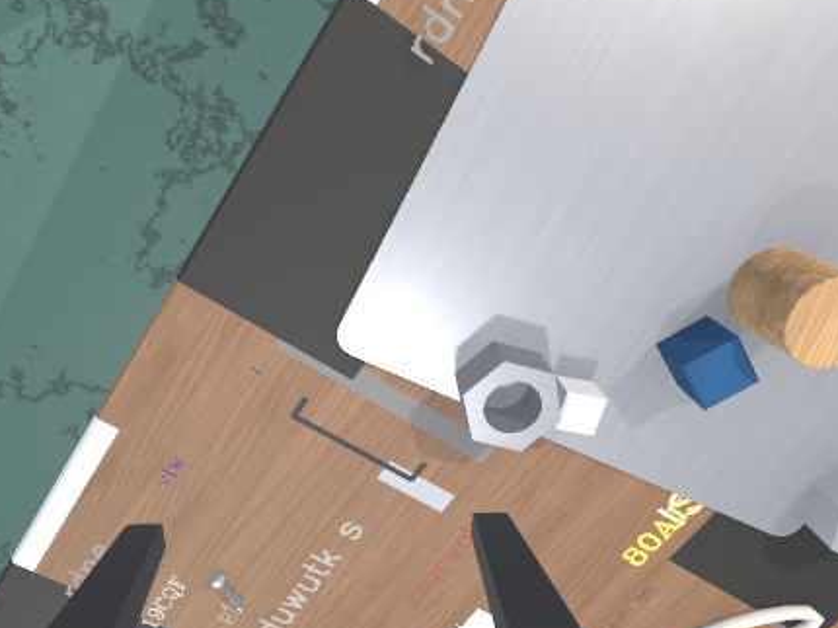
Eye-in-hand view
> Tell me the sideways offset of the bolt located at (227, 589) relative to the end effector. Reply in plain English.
Taken left-right from the claw, the bolt located at (227, 589) is located 5.5 centimetres to the left.
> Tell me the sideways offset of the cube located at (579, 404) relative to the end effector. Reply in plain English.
Taken left-right from the claw, the cube located at (579, 404) is located 10.4 centimetres to the right.
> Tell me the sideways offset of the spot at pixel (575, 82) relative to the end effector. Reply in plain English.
Taken left-right from the claw, the spot at pixel (575, 82) is located 9.3 centimetres to the right.
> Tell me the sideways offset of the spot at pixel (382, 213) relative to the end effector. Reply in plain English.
Taken left-right from the claw, the spot at pixel (382, 213) is located 2.1 centimetres to the right.
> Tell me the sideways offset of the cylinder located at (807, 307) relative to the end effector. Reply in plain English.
Taken left-right from the claw, the cylinder located at (807, 307) is located 17.6 centimetres to the right.
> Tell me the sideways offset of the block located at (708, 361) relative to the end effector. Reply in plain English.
Taken left-right from the claw, the block located at (708, 361) is located 15.2 centimetres to the right.
